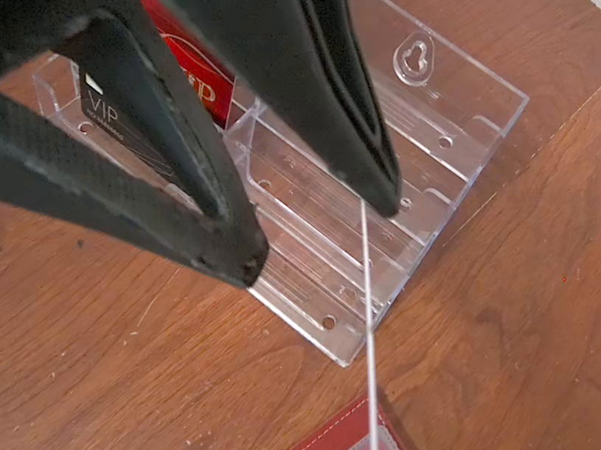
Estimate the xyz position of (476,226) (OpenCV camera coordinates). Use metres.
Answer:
(0.103, 0.001, 0.280)

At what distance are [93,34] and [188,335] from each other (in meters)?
0.15

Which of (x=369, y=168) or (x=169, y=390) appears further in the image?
(x=169, y=390)

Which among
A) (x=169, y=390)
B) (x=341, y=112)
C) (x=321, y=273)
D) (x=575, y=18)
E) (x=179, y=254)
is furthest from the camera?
(x=575, y=18)

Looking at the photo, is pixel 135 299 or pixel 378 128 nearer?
pixel 378 128

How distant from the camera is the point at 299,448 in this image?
21.8cm

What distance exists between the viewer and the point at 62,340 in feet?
0.78

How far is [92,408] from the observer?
0.747 feet

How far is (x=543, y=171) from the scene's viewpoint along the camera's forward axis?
30.3 cm

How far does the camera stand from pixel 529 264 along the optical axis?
272 millimetres

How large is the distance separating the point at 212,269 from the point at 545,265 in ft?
0.76

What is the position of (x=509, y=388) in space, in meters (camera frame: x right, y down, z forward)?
(0.107, 0.078, 0.242)

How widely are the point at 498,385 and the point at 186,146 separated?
0.655ft

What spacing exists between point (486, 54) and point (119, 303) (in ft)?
0.92

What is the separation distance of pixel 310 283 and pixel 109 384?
0.10 metres

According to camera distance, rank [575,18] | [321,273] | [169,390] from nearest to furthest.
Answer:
1. [169,390]
2. [321,273]
3. [575,18]

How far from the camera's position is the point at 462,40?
13.62 inches

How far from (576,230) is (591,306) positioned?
0.148 ft

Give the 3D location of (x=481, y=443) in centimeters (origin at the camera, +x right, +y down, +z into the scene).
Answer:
(8.7, 9.7, 23.0)

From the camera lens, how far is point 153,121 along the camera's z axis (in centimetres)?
12.0

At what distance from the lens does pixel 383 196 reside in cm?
9.9

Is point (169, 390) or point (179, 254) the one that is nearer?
point (179, 254)

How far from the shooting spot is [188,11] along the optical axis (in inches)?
2.57
